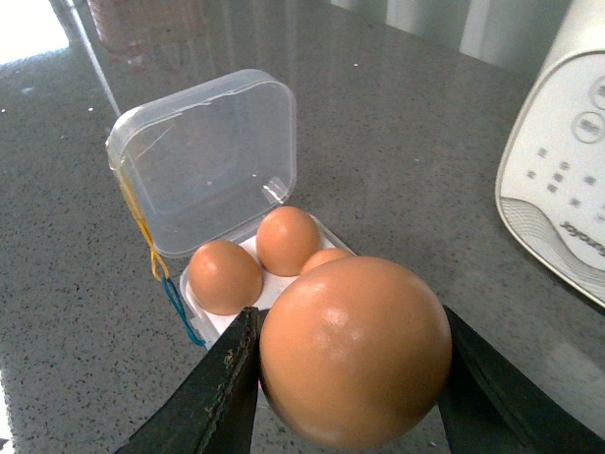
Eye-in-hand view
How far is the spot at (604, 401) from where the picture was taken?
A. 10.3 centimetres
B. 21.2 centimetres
B.
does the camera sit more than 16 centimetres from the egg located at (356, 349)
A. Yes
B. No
B.
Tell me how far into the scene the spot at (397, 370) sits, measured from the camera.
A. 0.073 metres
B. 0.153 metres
A.
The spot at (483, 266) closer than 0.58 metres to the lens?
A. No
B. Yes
B.
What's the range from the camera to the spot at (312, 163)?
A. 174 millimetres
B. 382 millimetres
B.
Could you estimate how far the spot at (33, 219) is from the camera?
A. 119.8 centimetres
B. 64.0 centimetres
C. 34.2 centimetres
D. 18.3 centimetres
C.
